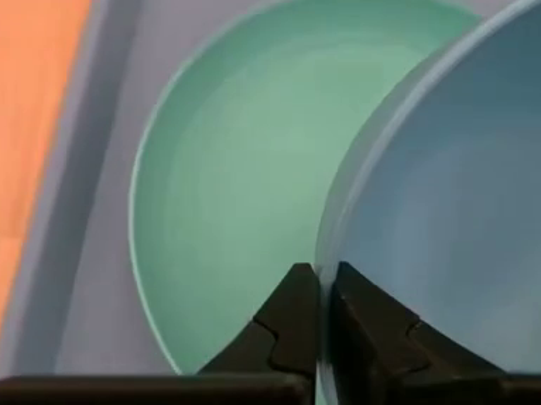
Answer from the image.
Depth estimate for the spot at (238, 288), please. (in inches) Around 9.0 in
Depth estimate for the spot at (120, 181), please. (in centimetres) Around 24.2 cm
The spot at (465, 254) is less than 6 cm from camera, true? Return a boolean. False
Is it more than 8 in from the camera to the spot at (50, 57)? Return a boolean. True
